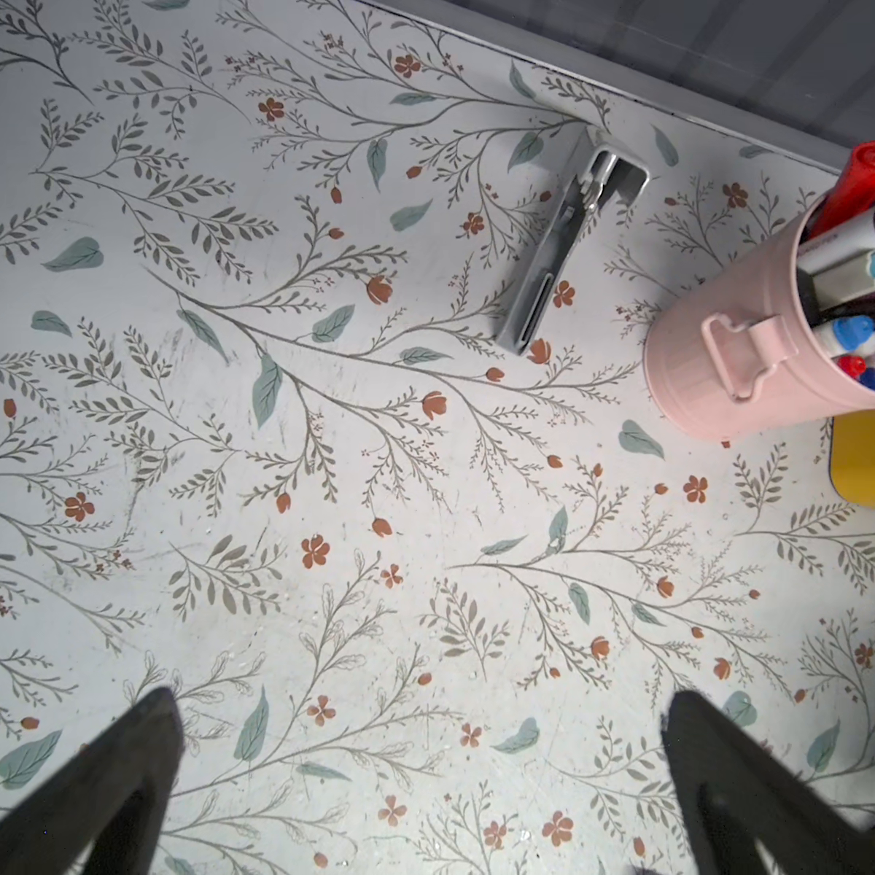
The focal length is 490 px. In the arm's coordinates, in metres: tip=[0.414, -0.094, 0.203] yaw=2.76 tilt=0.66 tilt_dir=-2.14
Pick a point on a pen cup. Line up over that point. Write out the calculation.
Pen cup: at (741, 372)
Where the gripper would land: (381, 594)
Offset right in the picture ≈ 0.169 m
Offset up in the picture ≈ 0.101 m
Picture right, in the arm's axes = (cos(yaw), sin(yaw)) = (cos(2.76), sin(2.76)) = (-0.928, 0.372)
Picture up, in the arm's axes = (-sin(yaw), cos(yaw)) = (-0.372, -0.928)
Move = offset right × picture right + offset up × picture up = 0.169 × (-0.928, 0.372) + 0.101 × (-0.372, -0.928) = (-0.194, -0.031) m
New position = tip + move = (0.414, -0.094) + (-0.194, -0.031) = (0.220, -0.125) m
Length of the move = √((-0.194)² + (-0.031)²) = 0.196 m
Lined up before moving (within 0.02 m)? 0.196 ≥ 0.02, so no
